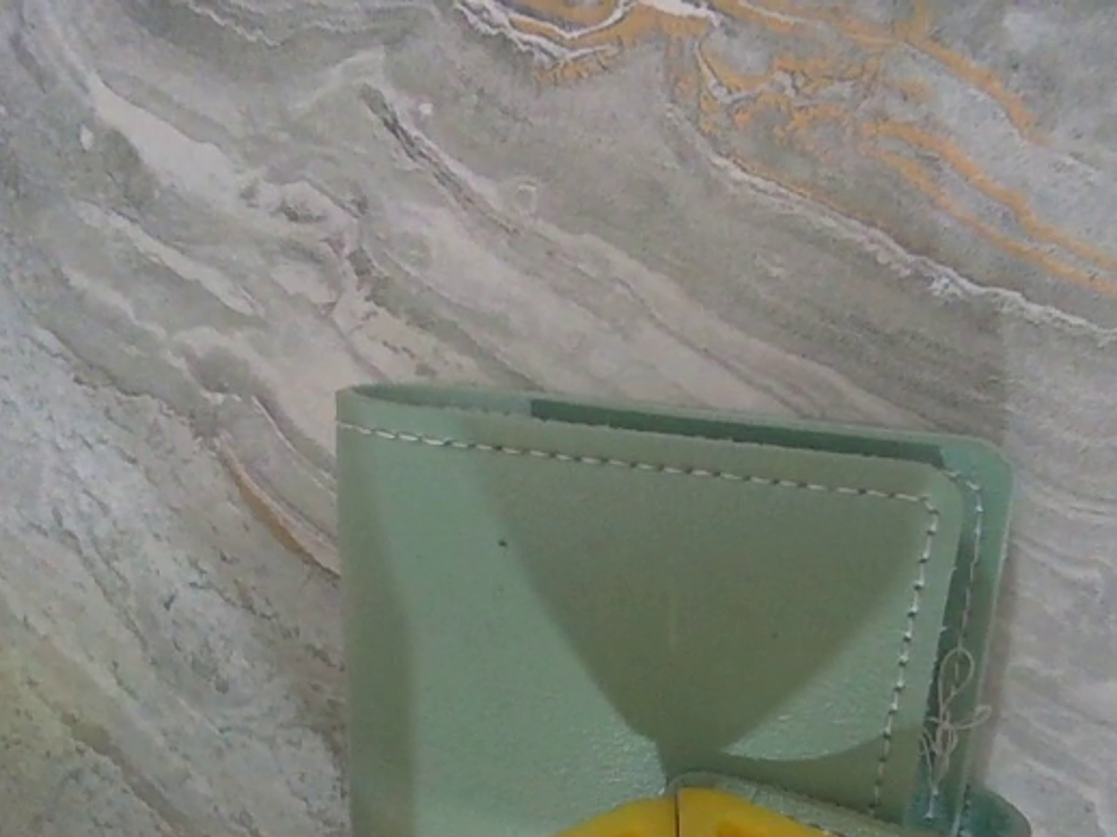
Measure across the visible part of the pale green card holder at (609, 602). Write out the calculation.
True size ≈ 7.6 cm
Edges: (348, 650), (986, 648)
Apparent size = sqrt((986 - 348)^2 + (650 - 648)^2) = 638 px
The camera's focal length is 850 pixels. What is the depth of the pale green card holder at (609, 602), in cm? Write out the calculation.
Distance from the camera = focal length * true size / apparent size = 850 * 7.6 / 638 = 10.1 cm
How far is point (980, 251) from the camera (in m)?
0.09
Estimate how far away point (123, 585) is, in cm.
13.3
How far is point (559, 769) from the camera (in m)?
0.10
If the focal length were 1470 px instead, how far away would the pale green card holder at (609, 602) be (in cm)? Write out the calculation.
Distance from the camera = focal length * true size / apparent size = 1470 * 7.6 / 638 = 17.5 cm
